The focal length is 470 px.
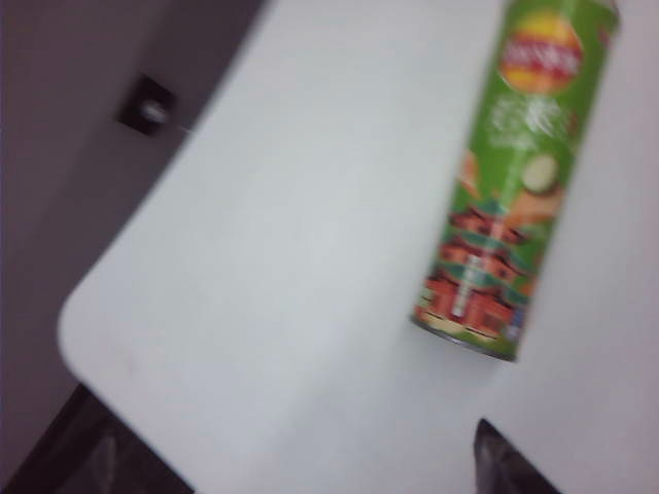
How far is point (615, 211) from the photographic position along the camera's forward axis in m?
0.304

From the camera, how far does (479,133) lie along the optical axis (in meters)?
0.283

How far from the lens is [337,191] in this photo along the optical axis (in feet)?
1.183

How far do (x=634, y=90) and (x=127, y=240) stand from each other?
0.404 meters

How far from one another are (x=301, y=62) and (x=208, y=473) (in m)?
0.334

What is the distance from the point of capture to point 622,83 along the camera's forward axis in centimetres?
30.9

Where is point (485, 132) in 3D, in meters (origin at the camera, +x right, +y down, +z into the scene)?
(0.087, -0.069, 0.278)

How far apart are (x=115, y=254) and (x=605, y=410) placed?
1.290 ft

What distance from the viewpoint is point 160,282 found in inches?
15.61

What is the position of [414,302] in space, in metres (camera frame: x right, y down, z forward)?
(0.055, 0.039, 0.336)

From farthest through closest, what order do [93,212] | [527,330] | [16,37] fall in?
[93,212]
[16,37]
[527,330]

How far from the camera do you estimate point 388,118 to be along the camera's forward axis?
35.4cm

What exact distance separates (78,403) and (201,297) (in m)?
1.055

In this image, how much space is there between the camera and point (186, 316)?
0.386 meters

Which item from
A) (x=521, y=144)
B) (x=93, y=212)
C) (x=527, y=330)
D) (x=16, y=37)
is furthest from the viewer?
(x=93, y=212)

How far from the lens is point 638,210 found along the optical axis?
30.0cm

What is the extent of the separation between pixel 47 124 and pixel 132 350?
1.536 ft

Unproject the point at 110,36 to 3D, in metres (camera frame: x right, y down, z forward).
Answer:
(-0.328, -0.306, 0.677)

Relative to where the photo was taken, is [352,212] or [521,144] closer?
[521,144]

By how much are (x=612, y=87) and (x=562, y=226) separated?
98mm

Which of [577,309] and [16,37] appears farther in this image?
[16,37]

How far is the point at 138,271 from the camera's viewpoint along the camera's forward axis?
1.324 feet

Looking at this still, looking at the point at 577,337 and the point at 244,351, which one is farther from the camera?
the point at 244,351
